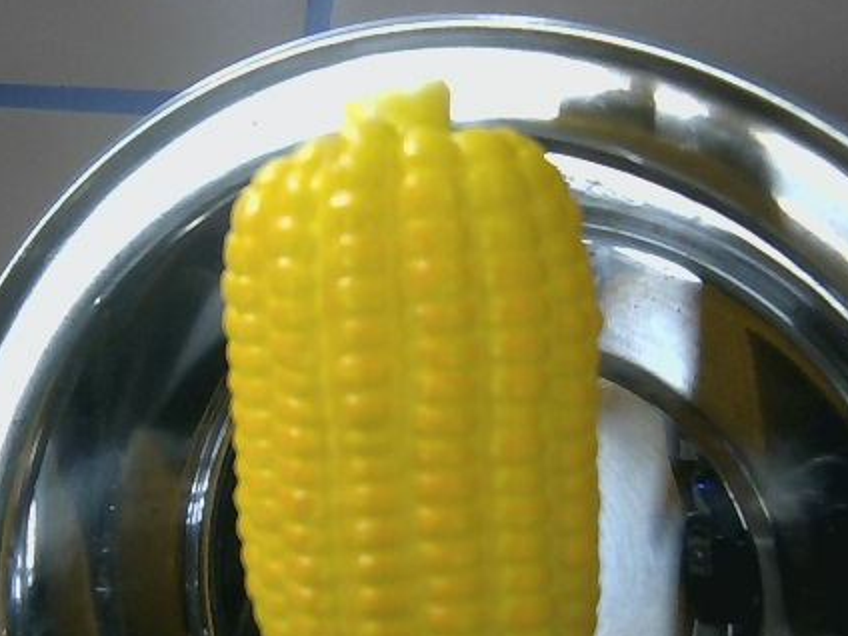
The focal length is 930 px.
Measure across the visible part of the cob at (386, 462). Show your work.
Physical size ≈ 4.7 cm
Edges: (237, 462), (595, 462)
Size in the image = 595 − 237 = 358 px
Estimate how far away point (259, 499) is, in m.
0.123
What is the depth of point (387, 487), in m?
0.113
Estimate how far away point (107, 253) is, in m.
0.209
